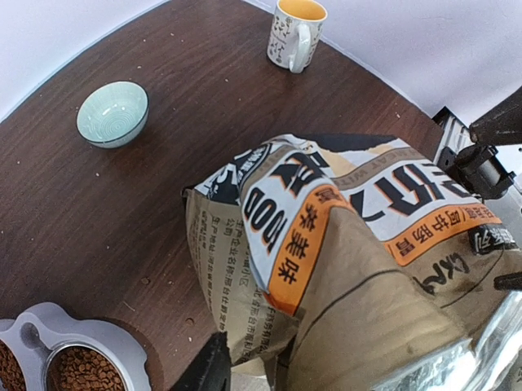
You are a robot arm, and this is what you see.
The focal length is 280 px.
Q: Along the hand's own axes, what displacement gets it to the mug? Measure in inches. No need to be exact. Answer in a sentence.
A: It's 1 inch to the right, 7 inches up and 16 inches forward.
Q: Is the gripper going to be short of the small pale bowl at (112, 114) even after moving 6.1 inches in the direction it points? Reply YES or NO.
A: YES.
Q: lateral/vertical alignment correction for the small pale bowl
Measure in inches. No need to be exact. Answer in a sentence.
A: Jog 9 inches to the left and 2 inches up.
